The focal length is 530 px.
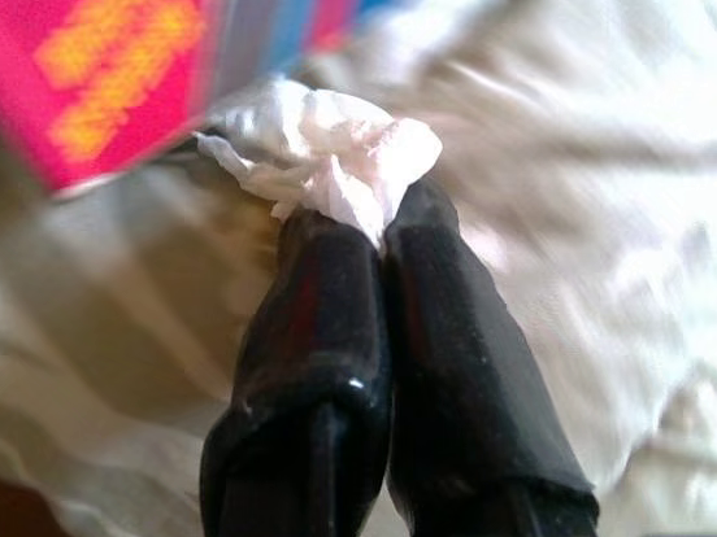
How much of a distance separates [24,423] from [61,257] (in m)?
0.040

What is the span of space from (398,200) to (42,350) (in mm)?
76

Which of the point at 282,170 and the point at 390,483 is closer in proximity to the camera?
the point at 390,483

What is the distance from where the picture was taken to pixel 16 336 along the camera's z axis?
3.96 inches

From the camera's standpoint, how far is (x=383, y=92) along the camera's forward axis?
4.17 inches

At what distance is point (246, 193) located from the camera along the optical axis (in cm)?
9.8

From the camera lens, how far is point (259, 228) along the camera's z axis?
0.096m

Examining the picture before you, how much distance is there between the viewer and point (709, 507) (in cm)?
16.4

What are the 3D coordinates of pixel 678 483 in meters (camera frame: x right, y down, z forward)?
(0.094, 0.063, 0.157)

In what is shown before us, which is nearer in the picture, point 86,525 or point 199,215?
point 199,215

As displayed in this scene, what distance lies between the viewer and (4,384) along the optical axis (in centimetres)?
10.5

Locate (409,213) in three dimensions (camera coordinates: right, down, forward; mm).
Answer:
(8, -8, 80)

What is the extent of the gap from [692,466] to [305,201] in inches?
5.70

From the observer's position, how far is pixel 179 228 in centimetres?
9.6

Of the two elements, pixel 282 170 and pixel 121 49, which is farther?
pixel 282 170

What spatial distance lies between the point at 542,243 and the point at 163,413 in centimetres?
8.4

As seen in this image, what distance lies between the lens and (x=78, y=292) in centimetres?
9.8
